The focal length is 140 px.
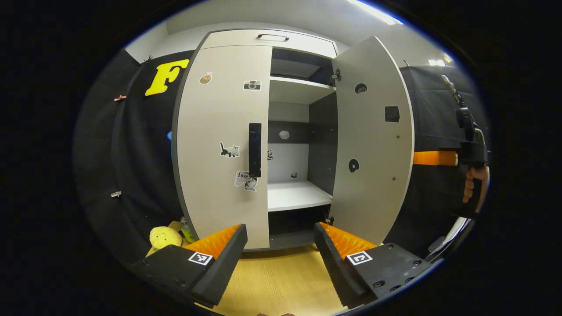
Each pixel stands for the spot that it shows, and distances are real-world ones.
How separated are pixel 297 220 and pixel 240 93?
2.154ft

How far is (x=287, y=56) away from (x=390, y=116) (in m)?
0.44

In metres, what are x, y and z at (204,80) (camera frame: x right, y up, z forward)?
(-0.210, 0.251, 0.293)

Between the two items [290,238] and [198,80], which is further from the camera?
[290,238]

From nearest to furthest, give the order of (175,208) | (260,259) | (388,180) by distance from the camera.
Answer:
(388,180) → (260,259) → (175,208)

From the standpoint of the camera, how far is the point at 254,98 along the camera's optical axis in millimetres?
337

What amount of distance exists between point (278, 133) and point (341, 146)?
0.36 meters

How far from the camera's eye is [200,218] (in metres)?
0.35

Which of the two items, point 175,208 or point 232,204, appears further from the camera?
point 175,208

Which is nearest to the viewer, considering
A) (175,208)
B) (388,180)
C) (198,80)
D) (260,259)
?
(388,180)

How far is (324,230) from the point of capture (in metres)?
0.12

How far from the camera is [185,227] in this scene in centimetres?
43.8

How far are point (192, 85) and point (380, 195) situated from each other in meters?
0.58

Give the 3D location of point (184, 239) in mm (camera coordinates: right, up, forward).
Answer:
(-516, -487, 507)

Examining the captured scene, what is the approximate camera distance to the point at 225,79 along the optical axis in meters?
0.31

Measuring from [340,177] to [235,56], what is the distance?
55.2cm

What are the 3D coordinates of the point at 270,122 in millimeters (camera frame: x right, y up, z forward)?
(-46, 213, 678)

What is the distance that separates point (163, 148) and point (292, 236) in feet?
2.76

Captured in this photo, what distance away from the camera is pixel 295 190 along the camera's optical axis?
568mm

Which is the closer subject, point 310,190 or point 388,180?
point 388,180

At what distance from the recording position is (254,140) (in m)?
0.32

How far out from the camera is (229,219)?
1.224 ft

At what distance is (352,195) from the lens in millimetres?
360
